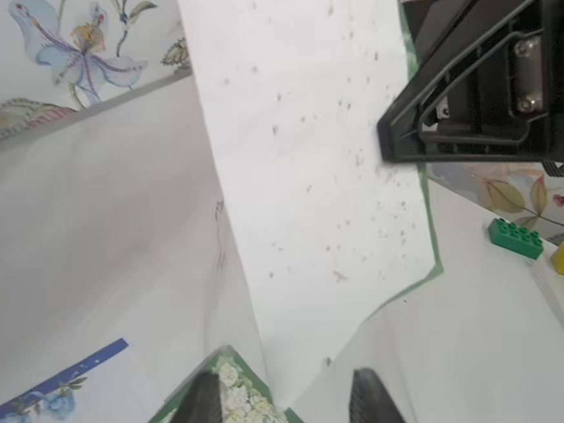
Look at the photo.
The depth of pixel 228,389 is 14.1 inches.
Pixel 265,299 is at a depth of 4.7 inches.
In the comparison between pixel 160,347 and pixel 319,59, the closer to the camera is pixel 319,59.
